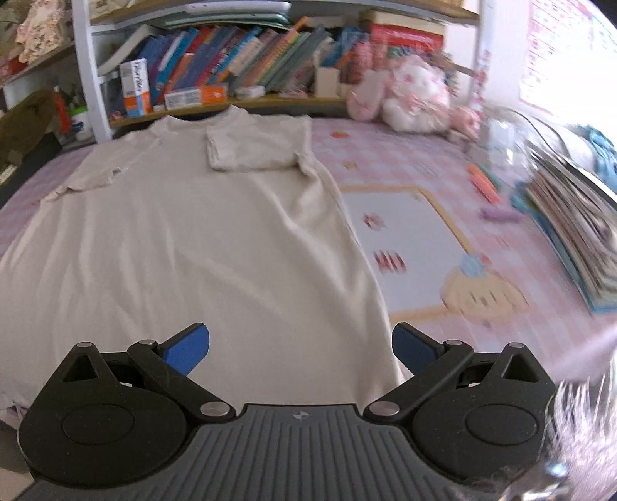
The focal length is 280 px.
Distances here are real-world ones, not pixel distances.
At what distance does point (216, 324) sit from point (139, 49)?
2.363 feet

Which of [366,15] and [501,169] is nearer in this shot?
[501,169]

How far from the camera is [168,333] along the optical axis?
203mm

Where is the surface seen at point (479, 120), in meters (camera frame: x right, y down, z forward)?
(0.410, -0.305, 0.502)

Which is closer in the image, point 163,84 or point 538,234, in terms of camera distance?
point 538,234

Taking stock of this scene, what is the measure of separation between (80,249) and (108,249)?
1.82 inches

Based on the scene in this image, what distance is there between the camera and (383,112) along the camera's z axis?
0.536 m

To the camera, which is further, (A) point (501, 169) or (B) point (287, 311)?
(A) point (501, 169)

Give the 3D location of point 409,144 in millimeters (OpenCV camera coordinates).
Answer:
(215, -216, 497)

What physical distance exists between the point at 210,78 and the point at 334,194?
506 millimetres

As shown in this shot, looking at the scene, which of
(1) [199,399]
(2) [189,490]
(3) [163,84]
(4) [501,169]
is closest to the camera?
(2) [189,490]

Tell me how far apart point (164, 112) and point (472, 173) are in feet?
2.179

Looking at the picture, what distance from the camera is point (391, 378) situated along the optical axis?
16.7 centimetres

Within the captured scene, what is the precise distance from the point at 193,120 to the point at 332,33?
409 mm

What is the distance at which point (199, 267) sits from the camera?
255 millimetres

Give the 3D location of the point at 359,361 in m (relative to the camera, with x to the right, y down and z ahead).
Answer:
(0.043, 0.074, 0.190)

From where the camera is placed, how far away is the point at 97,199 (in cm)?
35.6

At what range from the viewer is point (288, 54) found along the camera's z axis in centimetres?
56.2

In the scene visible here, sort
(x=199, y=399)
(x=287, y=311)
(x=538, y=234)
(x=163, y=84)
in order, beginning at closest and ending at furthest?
(x=199, y=399) → (x=287, y=311) → (x=538, y=234) → (x=163, y=84)

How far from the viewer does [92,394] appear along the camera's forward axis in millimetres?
51

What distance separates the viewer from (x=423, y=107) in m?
0.497

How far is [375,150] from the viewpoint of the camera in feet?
1.508

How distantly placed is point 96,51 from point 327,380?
0.855 meters
